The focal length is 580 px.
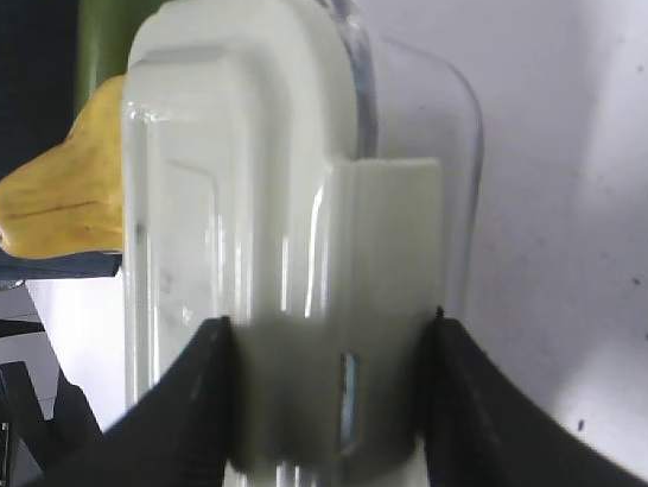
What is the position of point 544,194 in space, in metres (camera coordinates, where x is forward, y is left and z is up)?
(0.129, -0.049, 0.011)

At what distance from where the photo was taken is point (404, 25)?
158 mm

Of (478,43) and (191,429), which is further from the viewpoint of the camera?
(478,43)

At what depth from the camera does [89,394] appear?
17.97 inches

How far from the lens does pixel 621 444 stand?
11.9 centimetres

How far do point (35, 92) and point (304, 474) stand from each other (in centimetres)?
26.1

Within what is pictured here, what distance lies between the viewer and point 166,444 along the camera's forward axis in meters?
0.074

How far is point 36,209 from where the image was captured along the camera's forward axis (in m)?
0.183

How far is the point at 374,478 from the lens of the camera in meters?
0.100

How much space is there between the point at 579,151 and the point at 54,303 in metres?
0.512

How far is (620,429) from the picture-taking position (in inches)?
4.70

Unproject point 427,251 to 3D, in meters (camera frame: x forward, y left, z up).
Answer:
(0.098, -0.018, -0.001)

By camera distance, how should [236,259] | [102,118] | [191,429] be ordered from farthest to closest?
1. [102,118]
2. [236,259]
3. [191,429]

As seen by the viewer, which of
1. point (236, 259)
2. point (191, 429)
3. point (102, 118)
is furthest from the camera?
point (102, 118)

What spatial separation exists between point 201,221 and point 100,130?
90 mm

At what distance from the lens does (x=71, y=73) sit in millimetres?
296

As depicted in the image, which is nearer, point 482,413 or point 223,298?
point 482,413

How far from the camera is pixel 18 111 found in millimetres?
290

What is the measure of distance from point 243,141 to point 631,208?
76 mm

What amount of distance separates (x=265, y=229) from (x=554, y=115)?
0.070m

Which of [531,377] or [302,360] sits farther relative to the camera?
[531,377]

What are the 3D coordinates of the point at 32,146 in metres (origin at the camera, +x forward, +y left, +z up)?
(0.299, 0.148, 0.049)

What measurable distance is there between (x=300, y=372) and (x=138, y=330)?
7.2 centimetres
